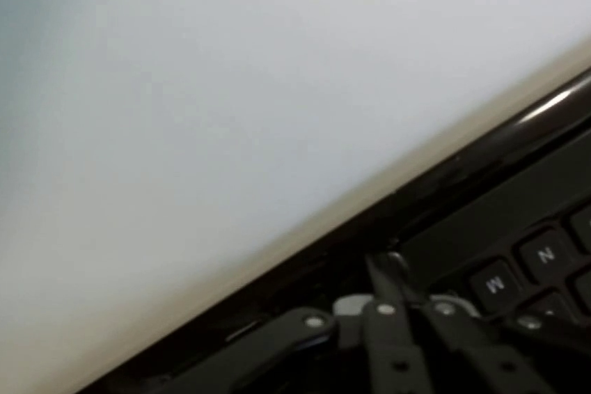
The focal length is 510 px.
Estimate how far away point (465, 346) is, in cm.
10.6
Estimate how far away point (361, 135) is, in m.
0.175
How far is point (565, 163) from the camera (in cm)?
16.3
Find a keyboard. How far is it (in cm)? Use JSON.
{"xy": [565, 223], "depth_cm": 16.6}
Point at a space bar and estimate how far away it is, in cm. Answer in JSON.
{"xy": [571, 172], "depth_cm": 16.3}
